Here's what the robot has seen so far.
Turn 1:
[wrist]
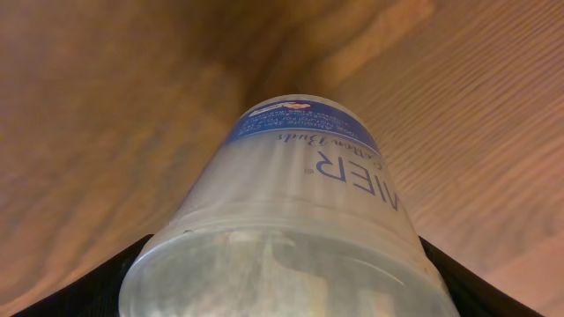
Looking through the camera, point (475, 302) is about 6.1 centimeters away.
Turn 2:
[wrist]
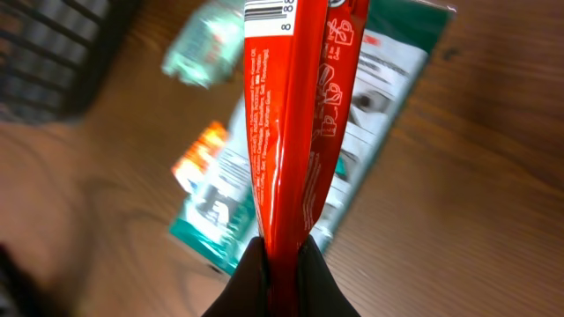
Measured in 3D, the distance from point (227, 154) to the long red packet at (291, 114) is 20.5 centimeters.
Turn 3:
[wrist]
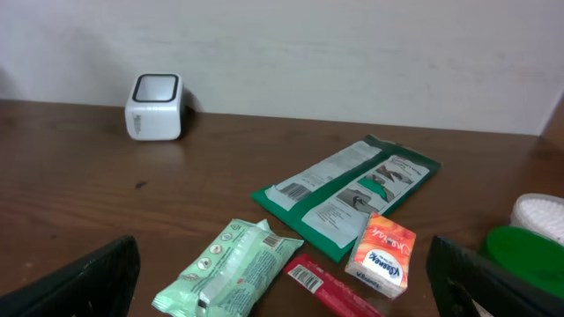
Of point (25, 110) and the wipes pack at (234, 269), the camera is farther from point (25, 110).
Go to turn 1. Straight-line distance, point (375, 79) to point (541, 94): 10.5 centimeters.
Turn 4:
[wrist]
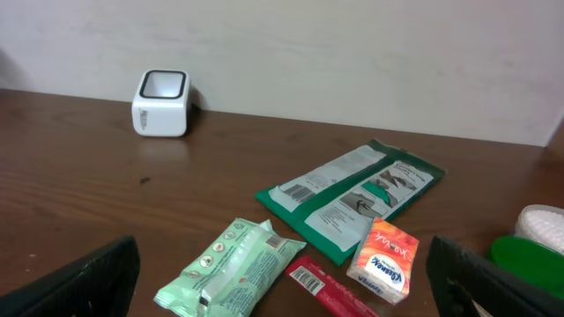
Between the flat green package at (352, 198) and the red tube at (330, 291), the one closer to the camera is the red tube.
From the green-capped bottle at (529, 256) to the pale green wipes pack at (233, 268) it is 23.9 centimeters.
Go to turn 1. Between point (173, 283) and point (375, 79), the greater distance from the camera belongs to point (375, 79).
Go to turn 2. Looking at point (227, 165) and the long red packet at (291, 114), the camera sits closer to the long red packet at (291, 114).
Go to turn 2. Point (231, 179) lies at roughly 26.3 centimeters from the camera.
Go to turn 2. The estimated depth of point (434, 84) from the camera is 24.0 centimeters.
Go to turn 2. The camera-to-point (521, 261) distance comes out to 19.4 centimeters.
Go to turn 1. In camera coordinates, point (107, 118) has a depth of 18.4 centimeters.
